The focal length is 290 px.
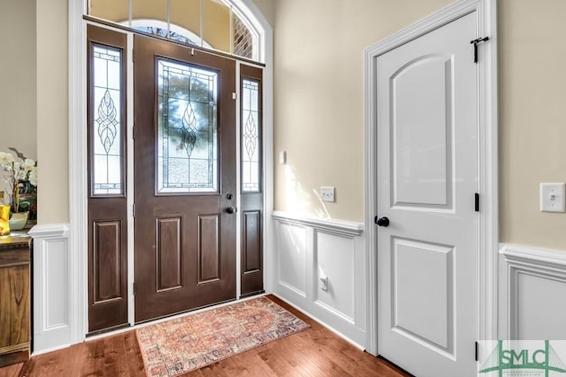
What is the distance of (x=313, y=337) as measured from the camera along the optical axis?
7.13 feet

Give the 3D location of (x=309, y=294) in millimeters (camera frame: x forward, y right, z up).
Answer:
(2493, 230, -921)

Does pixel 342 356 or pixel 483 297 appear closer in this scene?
pixel 483 297

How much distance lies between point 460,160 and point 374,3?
121cm

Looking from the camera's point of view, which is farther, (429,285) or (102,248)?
(102,248)

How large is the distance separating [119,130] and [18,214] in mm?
948

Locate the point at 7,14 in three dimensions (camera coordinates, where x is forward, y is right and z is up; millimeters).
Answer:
(2260, -2177, 1374)

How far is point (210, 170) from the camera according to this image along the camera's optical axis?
8.70ft

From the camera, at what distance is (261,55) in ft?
9.69

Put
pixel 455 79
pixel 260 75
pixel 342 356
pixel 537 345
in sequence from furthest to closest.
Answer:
pixel 260 75
pixel 342 356
pixel 455 79
pixel 537 345

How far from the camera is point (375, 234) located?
6.35ft

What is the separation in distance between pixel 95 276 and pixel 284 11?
9.39 feet

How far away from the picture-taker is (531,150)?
125 cm

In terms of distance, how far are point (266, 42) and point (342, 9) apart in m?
1.01

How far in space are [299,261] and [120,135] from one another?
5.99ft

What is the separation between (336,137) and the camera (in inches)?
87.3

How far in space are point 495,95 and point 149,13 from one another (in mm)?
2576

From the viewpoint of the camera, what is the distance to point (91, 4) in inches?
87.8

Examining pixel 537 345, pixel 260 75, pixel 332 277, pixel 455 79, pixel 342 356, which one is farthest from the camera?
pixel 260 75

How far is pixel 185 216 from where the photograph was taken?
2514 millimetres

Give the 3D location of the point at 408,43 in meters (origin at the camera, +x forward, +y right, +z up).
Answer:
(1.71, 0.75, 0.86)

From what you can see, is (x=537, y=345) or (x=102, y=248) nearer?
(x=537, y=345)

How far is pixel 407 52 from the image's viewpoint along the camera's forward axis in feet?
5.63
